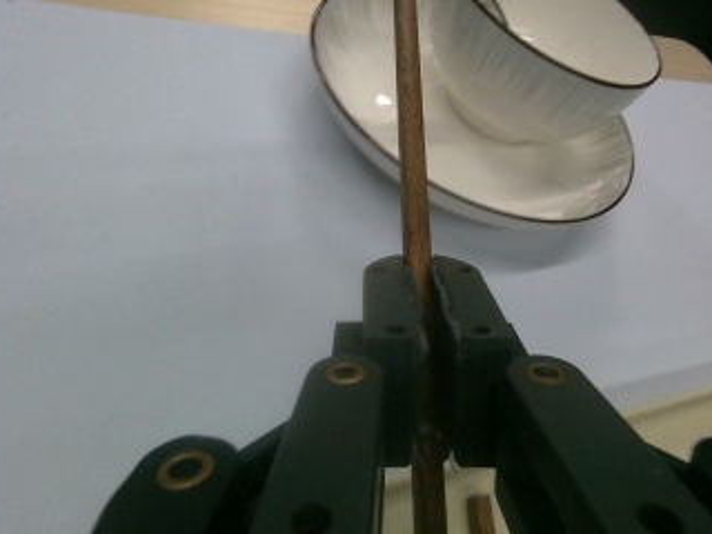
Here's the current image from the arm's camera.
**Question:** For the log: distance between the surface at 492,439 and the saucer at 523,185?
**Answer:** Approximately 19.8 centimeters.

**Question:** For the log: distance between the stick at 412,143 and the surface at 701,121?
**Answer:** Approximately 36.8 centimeters.

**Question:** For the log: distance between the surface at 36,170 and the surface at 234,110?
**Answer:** Approximately 8.6 centimeters.

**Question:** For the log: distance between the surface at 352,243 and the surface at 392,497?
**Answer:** Approximately 10.1 centimeters.

